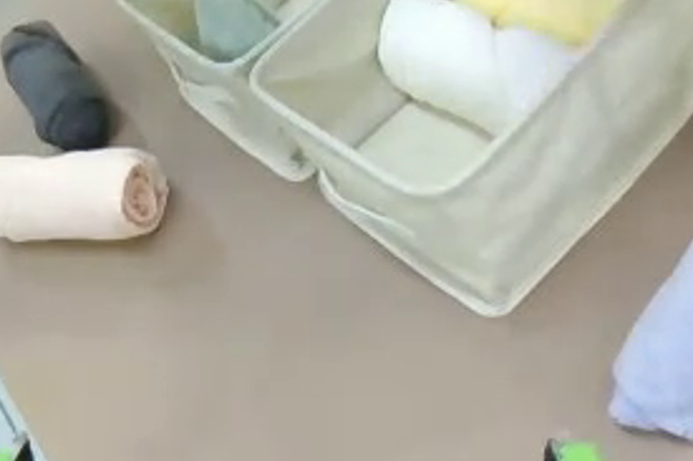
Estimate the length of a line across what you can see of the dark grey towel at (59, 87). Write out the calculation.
Physical size ≈ 7.2 cm
Opposite edges: (27, 105), (89, 71)
Size in the image = √((89 − 27)² + (105 − 71)²) = 71 px
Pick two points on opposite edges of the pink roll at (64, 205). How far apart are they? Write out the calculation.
Physical size ≈ 7.5 cm
Opposite edges: (64, 154), (64, 238)
Size in the image = 238 − 154 = 84 px
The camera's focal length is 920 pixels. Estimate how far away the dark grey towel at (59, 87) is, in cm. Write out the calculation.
Depth = focal length × physical size ÷ size in the image = 920 × 7.2 ÷ 71 = 93.3 cm
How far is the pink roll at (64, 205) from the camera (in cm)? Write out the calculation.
Depth = focal length × physical size ÷ size in the image = 920 × 7.5 ÷ 84 = 82.1 cm
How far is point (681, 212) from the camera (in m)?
0.60
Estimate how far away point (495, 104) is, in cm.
65.1
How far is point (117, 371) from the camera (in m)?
0.75
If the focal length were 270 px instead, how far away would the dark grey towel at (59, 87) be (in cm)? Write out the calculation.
Depth = focal length × physical size ÷ size in the image = 270 × 7.2 ÷ 71 = 27.4 cm
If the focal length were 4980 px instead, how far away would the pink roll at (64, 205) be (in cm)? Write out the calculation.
Depth = focal length × physical size ÷ size in the image = 4980 × 7.5 ÷ 84 = 444.6 cm
